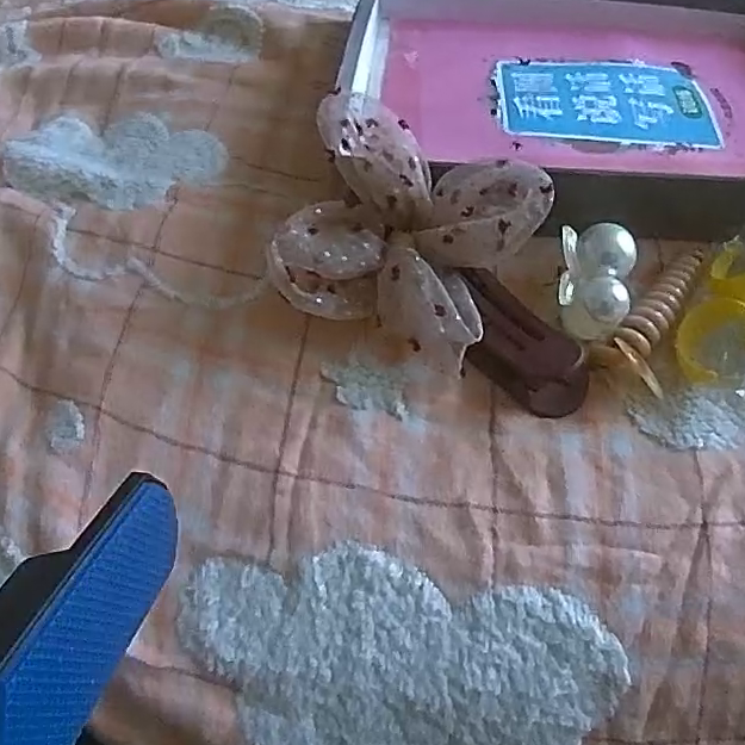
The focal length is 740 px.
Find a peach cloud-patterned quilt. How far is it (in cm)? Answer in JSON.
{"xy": [438, 612], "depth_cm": 22.2}
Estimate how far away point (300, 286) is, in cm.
26.5
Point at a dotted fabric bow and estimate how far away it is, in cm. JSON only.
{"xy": [385, 250], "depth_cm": 27.3}
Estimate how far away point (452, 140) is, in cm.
36.8
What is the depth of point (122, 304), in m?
0.28
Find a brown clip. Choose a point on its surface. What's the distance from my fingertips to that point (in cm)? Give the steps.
Where the fingertips would meet: at (471, 473), depth ≈ 13.1 cm
Brown clip: at (523, 353), depth ≈ 27.1 cm
Ahead = object depth - fingertip depth = 27.1 - 13.1 = 14.0 cm
Right of the fingertips ≈ 1.9 cm
Down from the fingertips ≈ -0.8 cm
Straight-line distance = sqrt(ahead^2 + right^2 + down^2) = sqrt(14.0^2 + 1.9^2 + (-0.8)^2) = 14.2 cm
